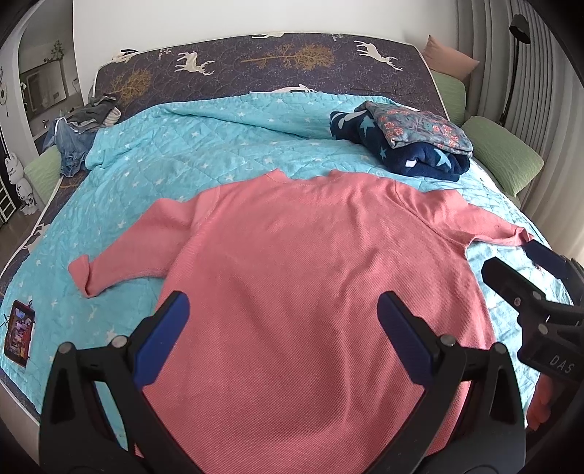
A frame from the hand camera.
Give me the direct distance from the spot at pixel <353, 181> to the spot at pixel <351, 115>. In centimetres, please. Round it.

26 centimeters

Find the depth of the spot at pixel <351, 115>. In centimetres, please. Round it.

49 centimeters

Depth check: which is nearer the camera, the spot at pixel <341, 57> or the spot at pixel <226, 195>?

The spot at pixel <226, 195>

